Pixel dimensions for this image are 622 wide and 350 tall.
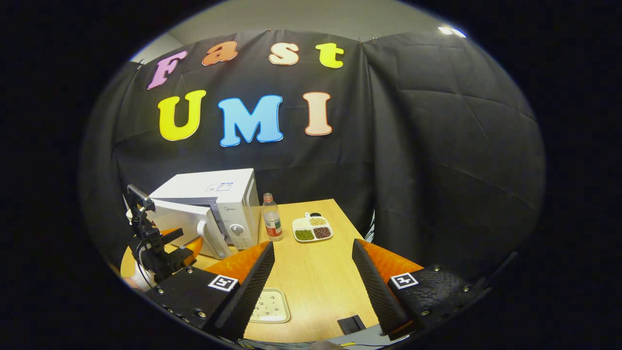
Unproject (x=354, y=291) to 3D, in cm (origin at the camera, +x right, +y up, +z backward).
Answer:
(12.4, -37.2, -31.3)

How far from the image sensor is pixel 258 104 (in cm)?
73.1

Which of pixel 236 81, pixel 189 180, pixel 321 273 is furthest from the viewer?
pixel 236 81

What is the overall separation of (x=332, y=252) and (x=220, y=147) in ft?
2.55

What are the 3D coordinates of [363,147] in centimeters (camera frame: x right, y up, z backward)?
(34.7, 20.7, -97.3)

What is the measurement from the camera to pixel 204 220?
307 millimetres

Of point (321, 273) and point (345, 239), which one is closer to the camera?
point (321, 273)

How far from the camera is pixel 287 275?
382 millimetres

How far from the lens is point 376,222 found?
88.4 centimetres

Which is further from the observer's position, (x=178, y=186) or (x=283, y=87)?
(x=283, y=87)

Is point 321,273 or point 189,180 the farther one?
point 189,180

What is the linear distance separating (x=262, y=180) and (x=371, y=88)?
93.6cm

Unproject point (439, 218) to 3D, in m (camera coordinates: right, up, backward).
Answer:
(0.587, -0.219, -0.511)

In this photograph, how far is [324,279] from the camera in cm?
36.6

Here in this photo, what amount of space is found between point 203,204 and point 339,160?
0.79 metres

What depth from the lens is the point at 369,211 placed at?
44.30 inches

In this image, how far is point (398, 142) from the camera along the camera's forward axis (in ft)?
2.31

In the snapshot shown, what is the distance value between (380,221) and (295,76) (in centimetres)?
109.8

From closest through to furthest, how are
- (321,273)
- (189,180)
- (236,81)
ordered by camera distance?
(321,273) < (189,180) < (236,81)

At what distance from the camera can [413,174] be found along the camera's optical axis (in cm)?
64.5

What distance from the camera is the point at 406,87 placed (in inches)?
21.36

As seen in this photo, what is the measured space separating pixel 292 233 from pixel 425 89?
912 millimetres

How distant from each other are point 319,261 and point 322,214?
288 millimetres
